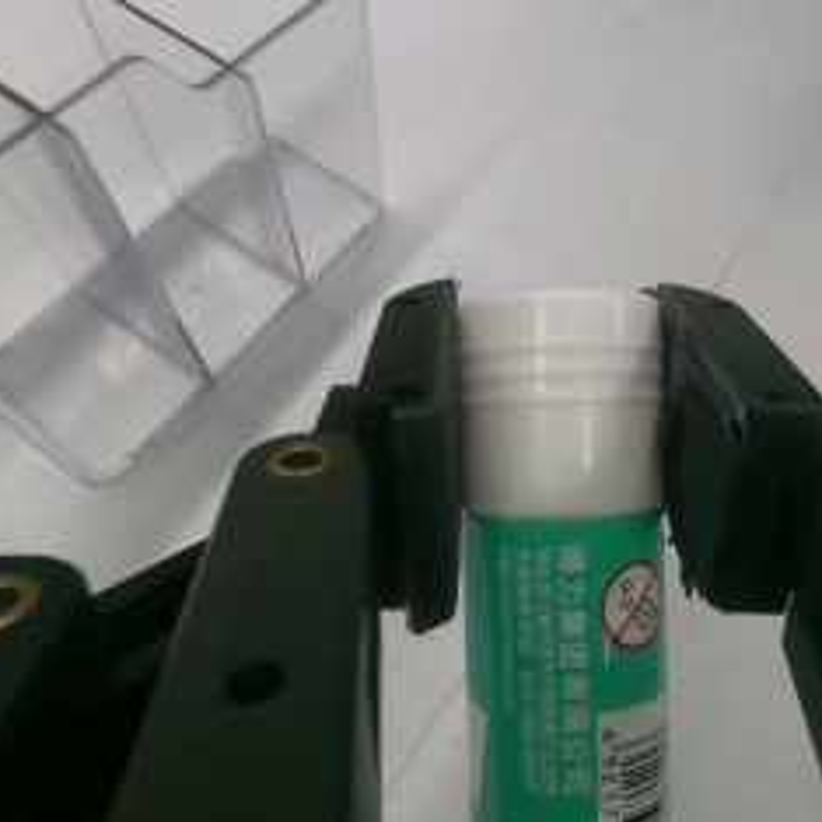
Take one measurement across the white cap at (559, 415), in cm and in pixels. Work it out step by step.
Physical span ≈ 2.9 cm
Endpoints: (559, 292), (559, 515)
Span in pixels = 515 − 292 = 223 px
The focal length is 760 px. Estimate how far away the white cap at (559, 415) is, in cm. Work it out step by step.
Distance from the camera = focal length × physical span ÷ span in pixels = 760 × 2.9 ÷ 223 = 9.9 cm
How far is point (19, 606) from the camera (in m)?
0.060
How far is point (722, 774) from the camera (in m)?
0.182
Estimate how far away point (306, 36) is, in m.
0.179
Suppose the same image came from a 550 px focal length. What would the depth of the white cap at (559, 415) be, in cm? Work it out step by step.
Distance from the camera = focal length × physical span ÷ span in pixels = 550 × 2.9 ÷ 223 = 7.2 cm
